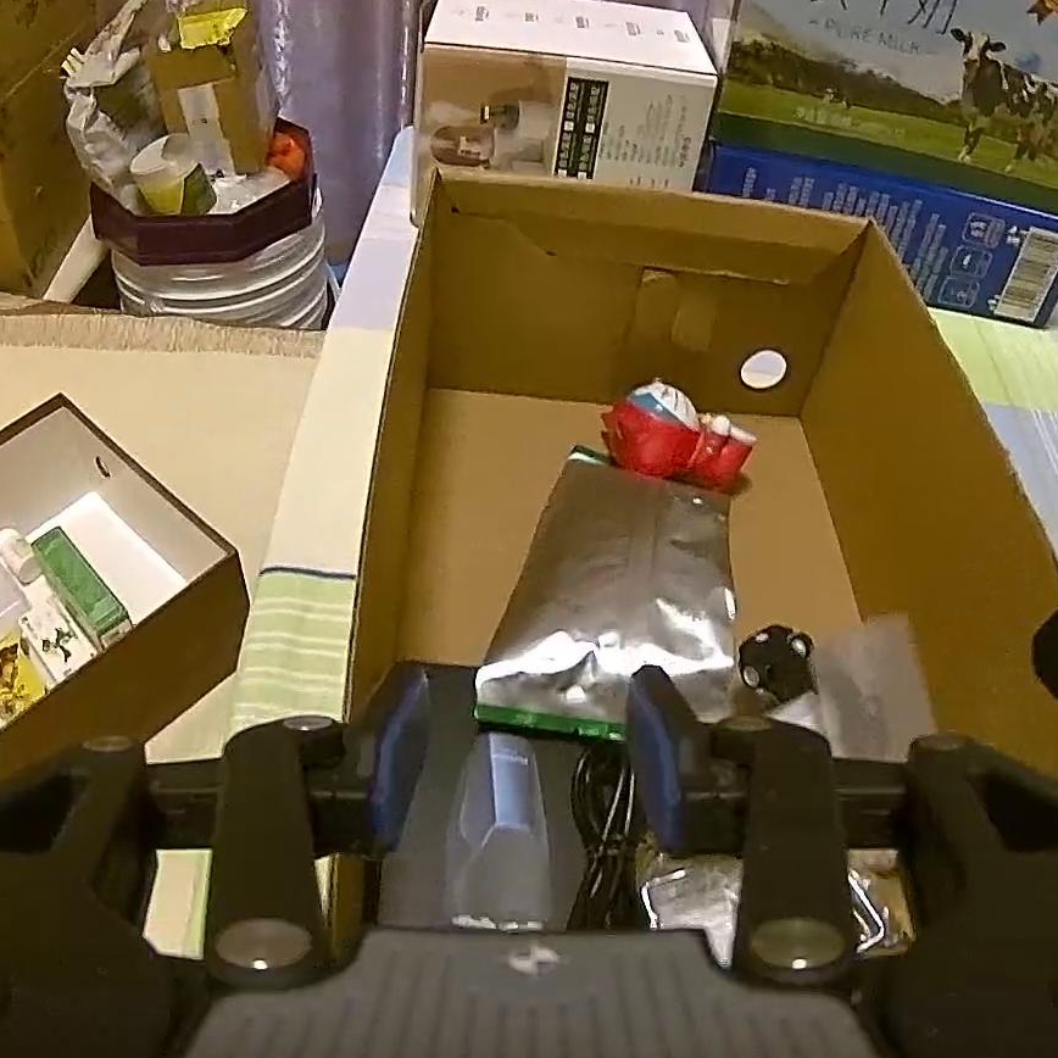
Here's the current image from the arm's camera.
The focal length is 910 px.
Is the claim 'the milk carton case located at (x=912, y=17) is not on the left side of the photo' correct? yes
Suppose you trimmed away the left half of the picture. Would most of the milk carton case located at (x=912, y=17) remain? yes
